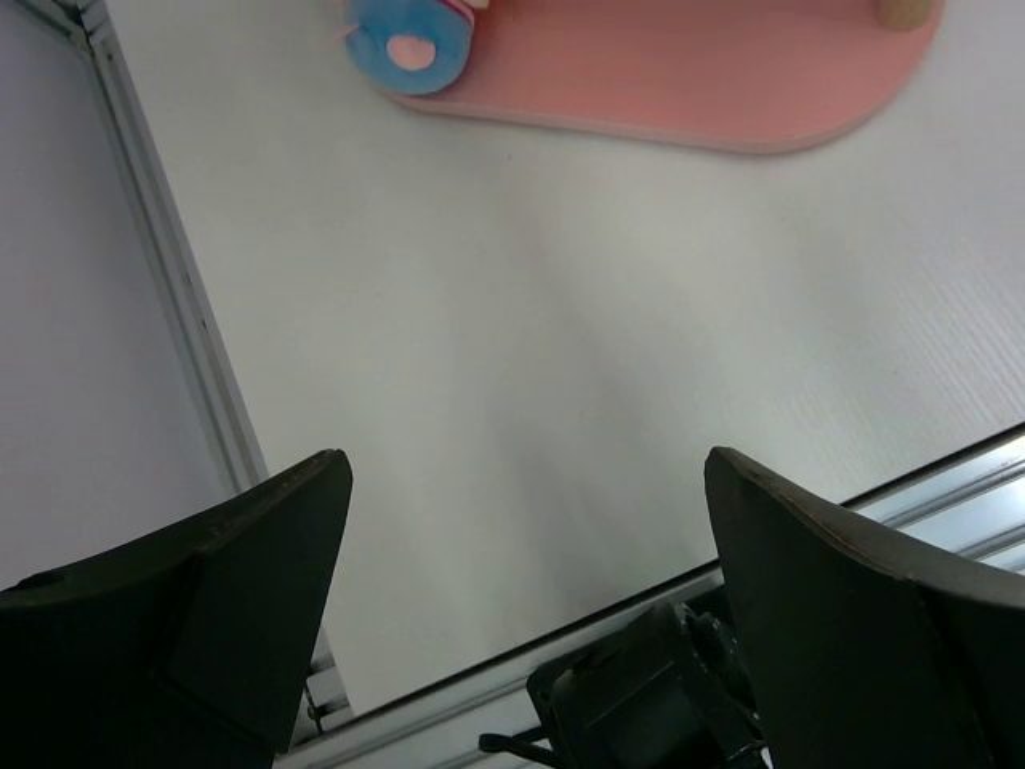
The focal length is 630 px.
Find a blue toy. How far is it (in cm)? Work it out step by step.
Location: (407, 44)
Opposite edges: (348, 48), (470, 48)
Size in the image = 470 − 348 = 122 px
Physical size ≈ 7.9 cm
Distance from the camera = focal length × physical size / size in the image = 630 × 7.9 / 122 = 40.8 cm
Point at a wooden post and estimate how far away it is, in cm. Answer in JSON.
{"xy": [899, 23], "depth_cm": 34.8}
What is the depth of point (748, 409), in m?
0.375
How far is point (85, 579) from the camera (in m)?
0.074
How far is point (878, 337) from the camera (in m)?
0.359
